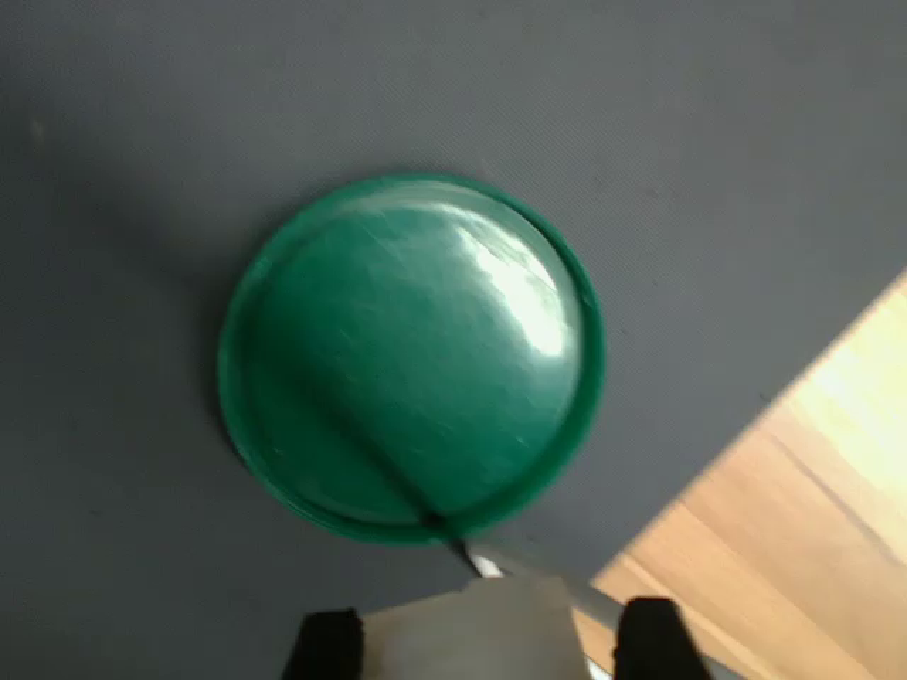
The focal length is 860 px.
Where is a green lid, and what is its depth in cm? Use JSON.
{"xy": [411, 336], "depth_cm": 19.6}
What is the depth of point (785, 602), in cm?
24.2
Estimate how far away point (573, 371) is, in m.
0.205
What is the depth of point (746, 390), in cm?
21.9
